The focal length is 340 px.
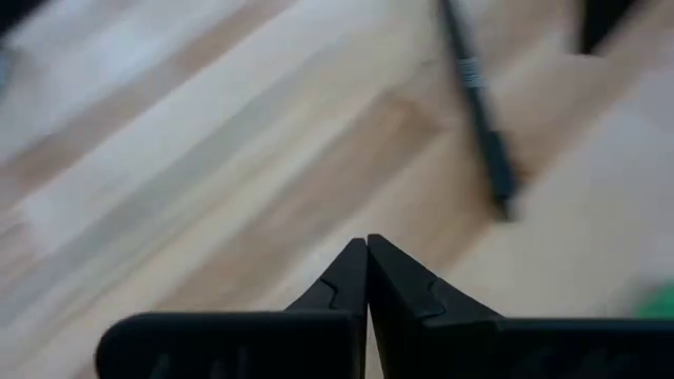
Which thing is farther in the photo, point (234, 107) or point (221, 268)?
point (234, 107)

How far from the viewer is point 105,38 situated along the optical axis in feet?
0.76

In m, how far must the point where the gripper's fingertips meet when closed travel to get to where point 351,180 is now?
0.05

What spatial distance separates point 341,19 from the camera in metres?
0.20

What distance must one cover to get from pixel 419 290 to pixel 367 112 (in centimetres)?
12.0

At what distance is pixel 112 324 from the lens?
0.15 meters

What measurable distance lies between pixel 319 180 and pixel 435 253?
61 millimetres

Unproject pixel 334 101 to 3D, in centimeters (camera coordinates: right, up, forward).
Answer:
(-0.3, 4.7, 17.8)

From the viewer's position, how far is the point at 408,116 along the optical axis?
0.17 meters

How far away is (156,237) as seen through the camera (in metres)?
0.16

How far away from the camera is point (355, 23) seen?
0.20m

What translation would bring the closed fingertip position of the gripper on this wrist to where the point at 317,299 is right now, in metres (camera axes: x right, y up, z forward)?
(-0.014, -0.001, -0.046)

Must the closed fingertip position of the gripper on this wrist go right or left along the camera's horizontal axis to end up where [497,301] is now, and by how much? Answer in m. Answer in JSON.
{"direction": "right", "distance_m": 0.049}

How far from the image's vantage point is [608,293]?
12.2 cm

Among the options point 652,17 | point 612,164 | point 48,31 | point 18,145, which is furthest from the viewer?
point 48,31

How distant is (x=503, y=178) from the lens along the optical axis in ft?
0.47

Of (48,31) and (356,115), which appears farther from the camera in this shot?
(48,31)

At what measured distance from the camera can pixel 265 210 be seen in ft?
0.52

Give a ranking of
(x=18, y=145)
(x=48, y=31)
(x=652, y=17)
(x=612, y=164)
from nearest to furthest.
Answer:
1. (x=612, y=164)
2. (x=652, y=17)
3. (x=18, y=145)
4. (x=48, y=31)

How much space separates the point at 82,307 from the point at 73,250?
3.1cm

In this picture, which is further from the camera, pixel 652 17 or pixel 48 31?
pixel 48 31

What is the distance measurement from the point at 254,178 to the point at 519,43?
0.15 meters

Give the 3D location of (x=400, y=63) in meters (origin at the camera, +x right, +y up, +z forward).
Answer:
(0.033, 0.069, 0.182)

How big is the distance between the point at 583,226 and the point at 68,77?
0.981ft

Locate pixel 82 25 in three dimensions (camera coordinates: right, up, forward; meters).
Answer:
(-0.183, 0.119, 0.240)

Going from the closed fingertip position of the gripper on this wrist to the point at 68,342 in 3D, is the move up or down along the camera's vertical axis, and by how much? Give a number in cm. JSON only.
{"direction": "down", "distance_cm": 4.6}

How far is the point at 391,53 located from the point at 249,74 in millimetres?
81
